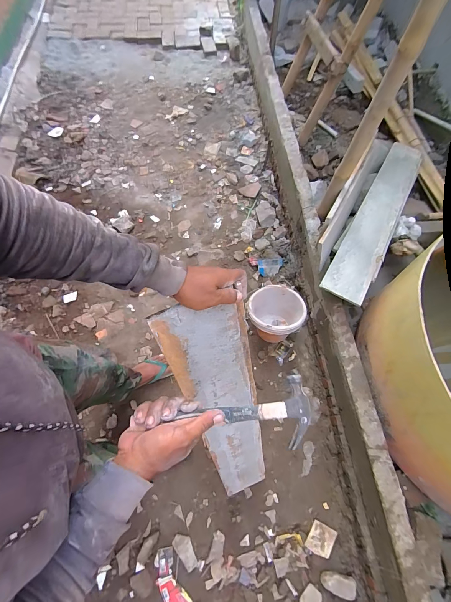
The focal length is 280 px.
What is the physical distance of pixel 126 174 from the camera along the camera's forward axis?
1833mm

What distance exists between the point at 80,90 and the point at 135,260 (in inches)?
99.80

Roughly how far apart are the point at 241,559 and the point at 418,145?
2.332 metres

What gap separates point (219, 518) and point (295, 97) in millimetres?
2539

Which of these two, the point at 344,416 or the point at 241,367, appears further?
the point at 344,416

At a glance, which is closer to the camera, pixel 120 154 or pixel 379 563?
pixel 379 563

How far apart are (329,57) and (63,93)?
191.2cm

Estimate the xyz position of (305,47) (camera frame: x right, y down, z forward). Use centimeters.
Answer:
(48.6, -153.8, 170.5)

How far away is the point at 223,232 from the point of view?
1682 millimetres

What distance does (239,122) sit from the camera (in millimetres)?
2141

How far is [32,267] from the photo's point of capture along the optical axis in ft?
1.187

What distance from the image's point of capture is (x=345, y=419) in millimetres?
1128

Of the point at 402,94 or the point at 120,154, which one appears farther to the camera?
the point at 402,94

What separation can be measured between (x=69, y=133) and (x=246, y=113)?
4.273ft

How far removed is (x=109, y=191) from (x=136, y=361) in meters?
1.114

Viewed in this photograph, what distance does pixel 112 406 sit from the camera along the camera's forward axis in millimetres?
1265

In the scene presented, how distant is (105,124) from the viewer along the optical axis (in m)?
2.021

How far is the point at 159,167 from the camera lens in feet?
6.150

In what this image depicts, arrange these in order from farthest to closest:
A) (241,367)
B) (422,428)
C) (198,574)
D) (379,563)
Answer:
(198,574) > (379,563) > (422,428) > (241,367)

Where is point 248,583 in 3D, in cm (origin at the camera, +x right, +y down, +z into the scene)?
(8.6, 104.7, 104.1)

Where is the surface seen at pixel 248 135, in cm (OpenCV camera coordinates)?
(16.9, -122.6, 208.2)

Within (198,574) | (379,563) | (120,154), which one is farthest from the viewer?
(120,154)

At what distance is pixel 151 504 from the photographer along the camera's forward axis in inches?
45.03
